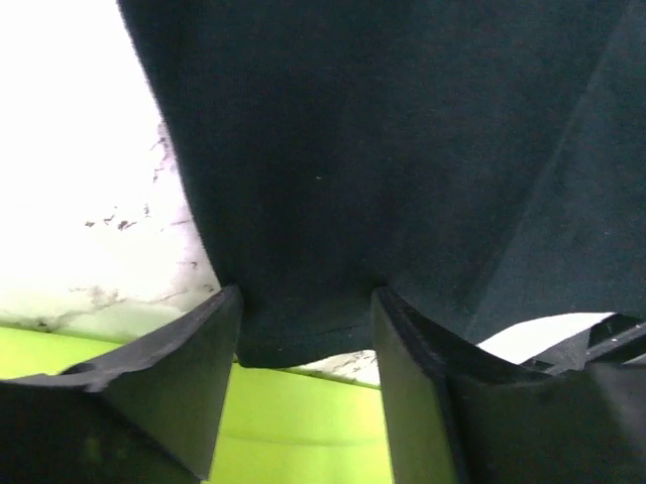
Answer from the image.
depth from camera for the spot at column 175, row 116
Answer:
0.089 m.
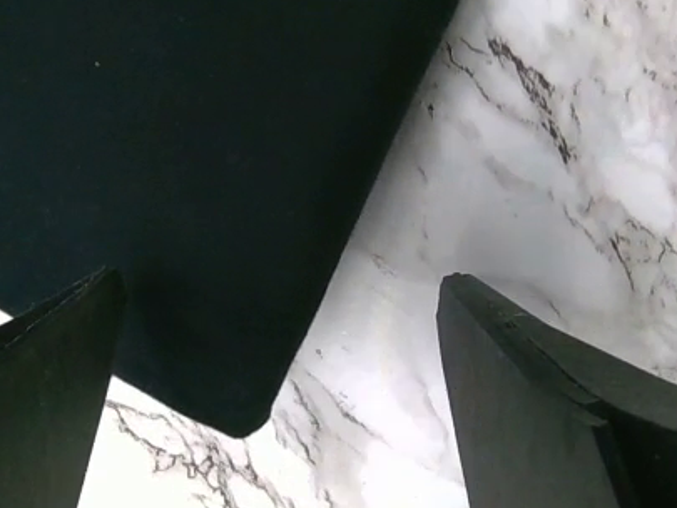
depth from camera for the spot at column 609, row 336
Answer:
0.154 m.
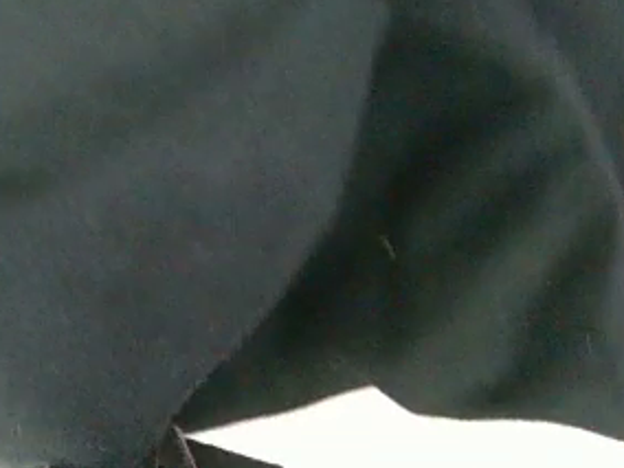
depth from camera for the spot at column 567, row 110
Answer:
0.215 m.
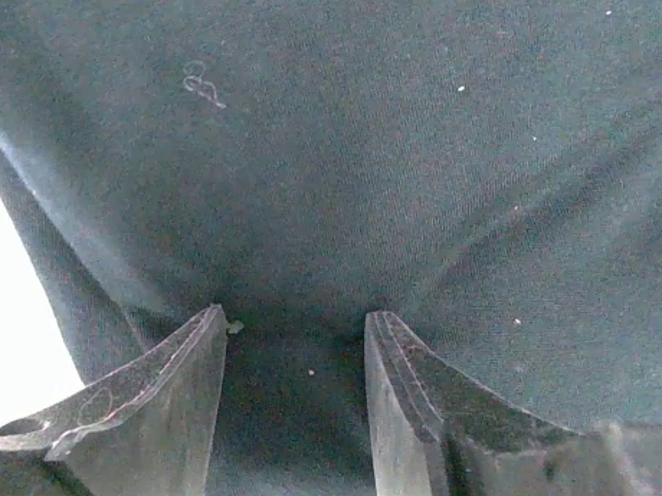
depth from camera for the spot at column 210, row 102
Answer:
0.128 m.
